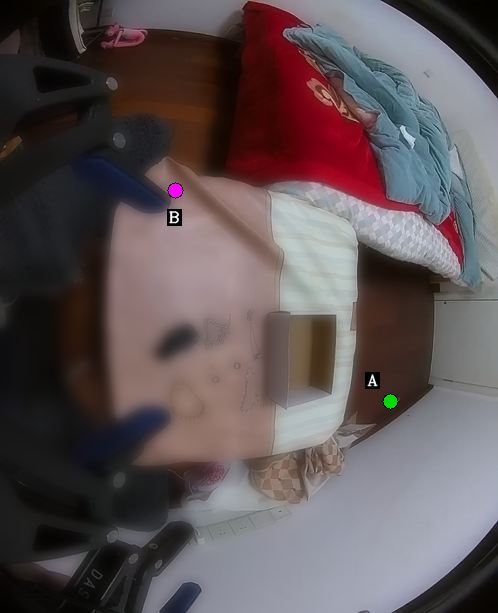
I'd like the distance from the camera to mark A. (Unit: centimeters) ~143.9 cm
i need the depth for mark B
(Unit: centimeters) ~38.1 cm
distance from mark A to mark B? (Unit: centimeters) ~192.2 cm
